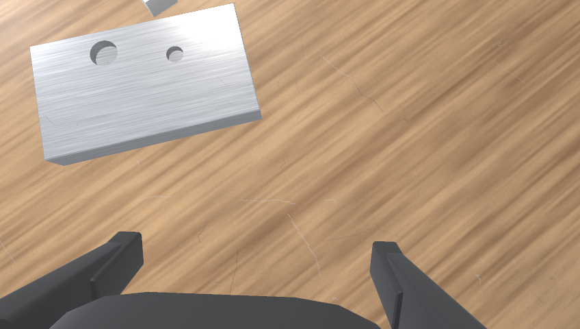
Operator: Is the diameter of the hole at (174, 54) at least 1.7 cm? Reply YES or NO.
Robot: NO
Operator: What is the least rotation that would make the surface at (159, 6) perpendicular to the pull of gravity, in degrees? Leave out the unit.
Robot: 90
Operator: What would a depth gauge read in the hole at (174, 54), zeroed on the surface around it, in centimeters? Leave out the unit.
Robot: 0.4
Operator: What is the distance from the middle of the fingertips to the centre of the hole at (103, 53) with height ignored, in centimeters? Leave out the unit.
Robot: 12.4
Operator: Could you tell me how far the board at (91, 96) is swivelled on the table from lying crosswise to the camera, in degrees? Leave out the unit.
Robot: 14
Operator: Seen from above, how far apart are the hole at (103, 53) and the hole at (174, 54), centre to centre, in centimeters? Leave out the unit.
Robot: 3.5
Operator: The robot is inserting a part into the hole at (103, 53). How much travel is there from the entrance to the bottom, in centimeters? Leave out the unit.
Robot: 0.6
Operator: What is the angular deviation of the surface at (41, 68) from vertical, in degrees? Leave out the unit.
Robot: 90
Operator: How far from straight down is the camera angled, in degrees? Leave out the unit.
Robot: 10
